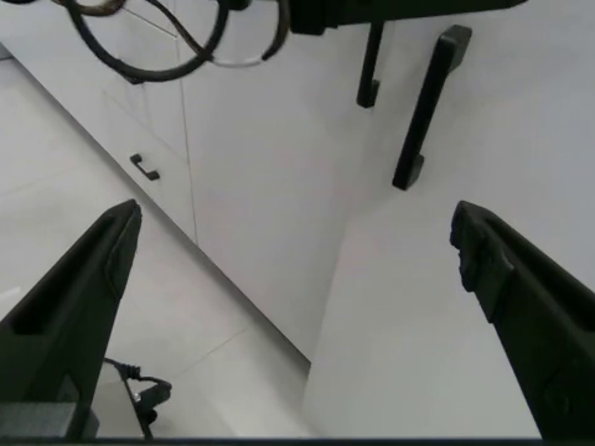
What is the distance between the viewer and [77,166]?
1.157m

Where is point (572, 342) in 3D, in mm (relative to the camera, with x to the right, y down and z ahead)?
(49, 21, 76)

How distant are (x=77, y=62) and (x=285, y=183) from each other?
828mm

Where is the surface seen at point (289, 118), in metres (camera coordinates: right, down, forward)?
(-0.012, -0.121, 0.466)

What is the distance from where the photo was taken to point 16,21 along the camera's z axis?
4.519 ft

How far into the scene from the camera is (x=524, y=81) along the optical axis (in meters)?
0.266

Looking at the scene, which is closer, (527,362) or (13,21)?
(527,362)

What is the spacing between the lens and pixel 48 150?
1.209 m

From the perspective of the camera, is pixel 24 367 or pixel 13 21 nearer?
pixel 24 367

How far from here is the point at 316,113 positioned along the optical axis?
42.6cm

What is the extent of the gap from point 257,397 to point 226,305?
0.699 ft

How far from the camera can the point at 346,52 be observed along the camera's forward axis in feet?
1.198

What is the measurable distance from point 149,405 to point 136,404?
0.075ft

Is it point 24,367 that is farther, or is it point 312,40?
point 312,40

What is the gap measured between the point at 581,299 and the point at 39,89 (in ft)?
5.939

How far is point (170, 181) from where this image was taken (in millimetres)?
858

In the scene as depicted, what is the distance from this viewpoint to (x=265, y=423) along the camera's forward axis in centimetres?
70.3
